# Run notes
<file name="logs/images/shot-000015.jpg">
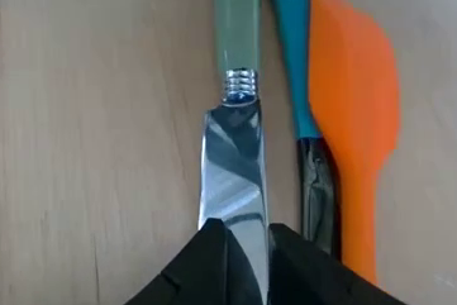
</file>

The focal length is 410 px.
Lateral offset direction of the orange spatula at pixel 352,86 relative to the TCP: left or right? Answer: right
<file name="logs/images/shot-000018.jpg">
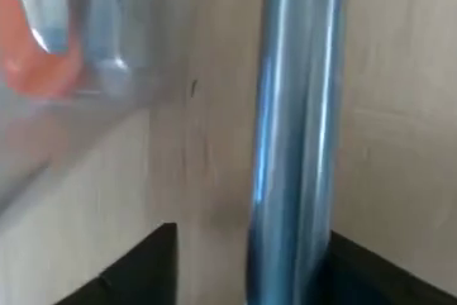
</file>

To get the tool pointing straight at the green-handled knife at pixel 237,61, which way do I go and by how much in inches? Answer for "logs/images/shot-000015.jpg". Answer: left: 0.1, up: 1.8
